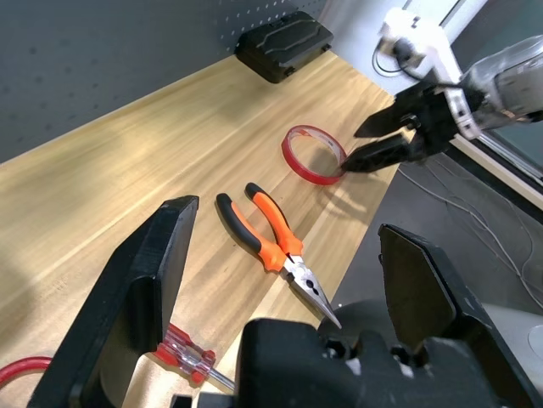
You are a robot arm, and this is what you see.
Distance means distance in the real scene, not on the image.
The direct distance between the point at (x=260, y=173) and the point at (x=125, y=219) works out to 0.149 m.
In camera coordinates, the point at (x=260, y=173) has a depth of 0.375 m.
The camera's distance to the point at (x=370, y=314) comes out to 0.469 m.
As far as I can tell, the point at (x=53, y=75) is 0.258 m from the camera.
